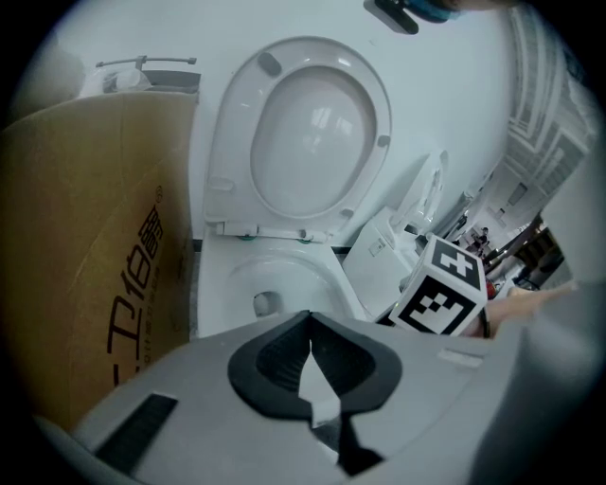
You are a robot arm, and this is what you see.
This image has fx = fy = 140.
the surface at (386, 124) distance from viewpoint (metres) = 0.237
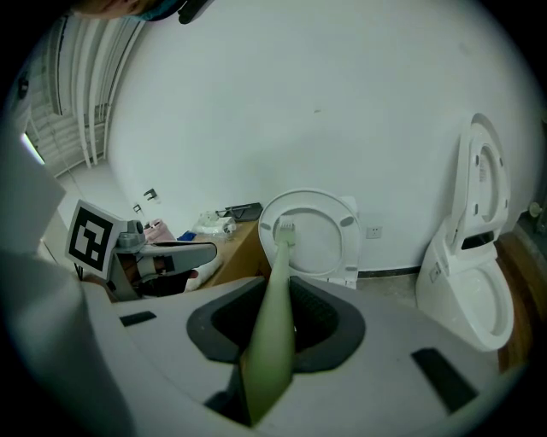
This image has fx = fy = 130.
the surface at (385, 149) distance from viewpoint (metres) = 0.389
